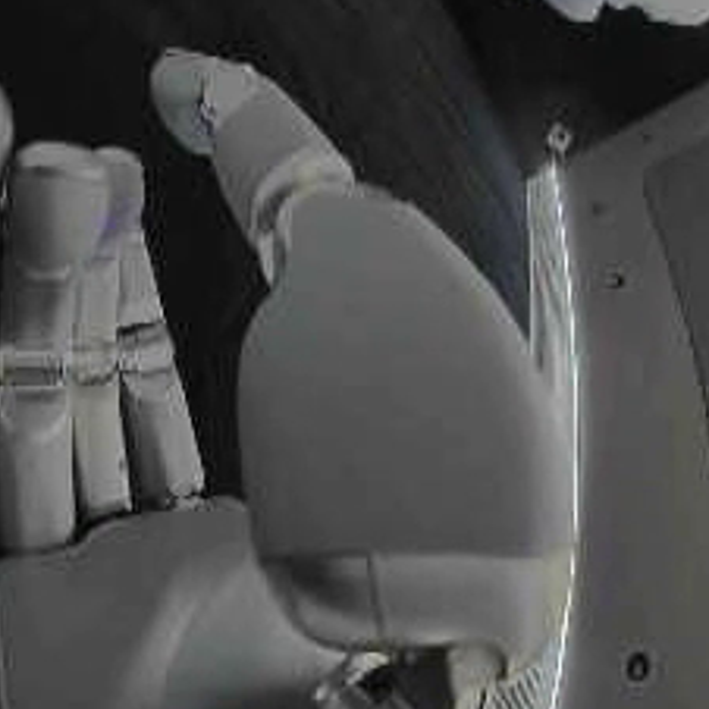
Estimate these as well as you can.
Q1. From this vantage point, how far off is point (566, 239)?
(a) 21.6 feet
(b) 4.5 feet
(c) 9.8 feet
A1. (c) 9.8 feet

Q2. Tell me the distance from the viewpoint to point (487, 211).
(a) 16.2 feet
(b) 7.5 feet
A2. (b) 7.5 feet

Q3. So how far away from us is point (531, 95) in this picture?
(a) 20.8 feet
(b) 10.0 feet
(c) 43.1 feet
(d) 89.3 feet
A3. (b) 10.0 feet

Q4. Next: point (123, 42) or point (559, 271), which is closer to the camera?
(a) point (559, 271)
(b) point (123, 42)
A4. (b) point (123, 42)

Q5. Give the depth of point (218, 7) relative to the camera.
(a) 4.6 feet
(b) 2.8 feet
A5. (b) 2.8 feet

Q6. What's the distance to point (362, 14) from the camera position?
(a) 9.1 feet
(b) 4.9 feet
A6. (b) 4.9 feet

